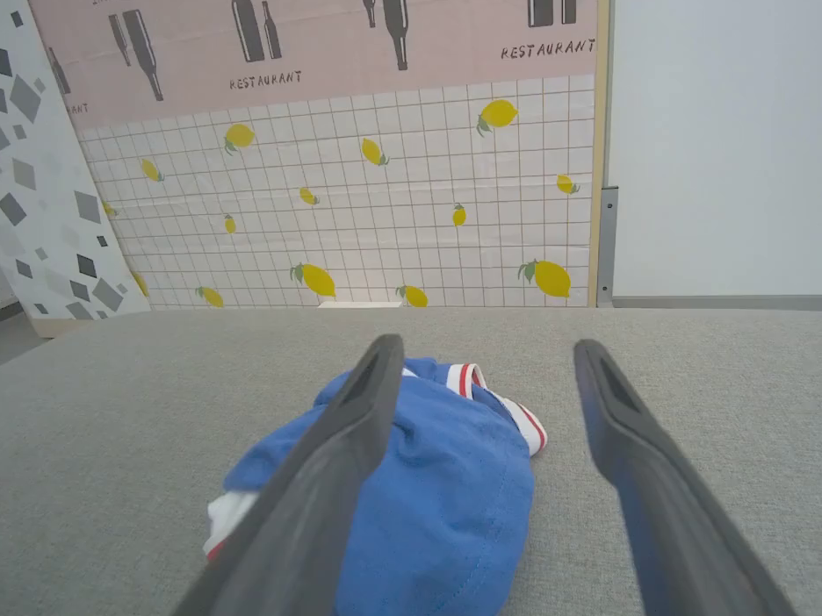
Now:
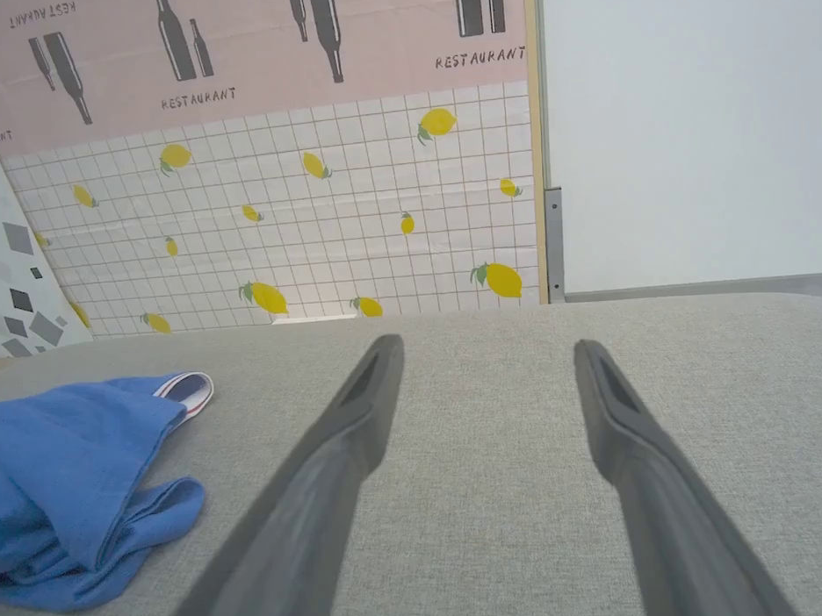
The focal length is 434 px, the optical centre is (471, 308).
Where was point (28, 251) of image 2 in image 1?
[96, 220]
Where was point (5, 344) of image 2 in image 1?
[69, 306]
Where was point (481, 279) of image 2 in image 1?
[529, 276]
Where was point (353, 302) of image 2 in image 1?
[399, 290]
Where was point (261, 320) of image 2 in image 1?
[309, 302]
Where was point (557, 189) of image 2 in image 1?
[614, 189]
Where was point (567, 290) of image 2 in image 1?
[615, 292]
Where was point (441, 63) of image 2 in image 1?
[506, 53]
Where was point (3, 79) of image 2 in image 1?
[83, 53]
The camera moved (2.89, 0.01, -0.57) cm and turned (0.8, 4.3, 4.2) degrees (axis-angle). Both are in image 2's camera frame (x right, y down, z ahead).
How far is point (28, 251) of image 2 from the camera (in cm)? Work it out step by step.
Match in image 1: (96, 220)
Lens distortion: too large to triangulate
Depth by eye ≈ 105.8 cm
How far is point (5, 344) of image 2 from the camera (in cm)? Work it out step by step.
Match in image 1: (69, 306)
Lens distortion: too large to triangulate
Depth by eye ≈ 120.5 cm
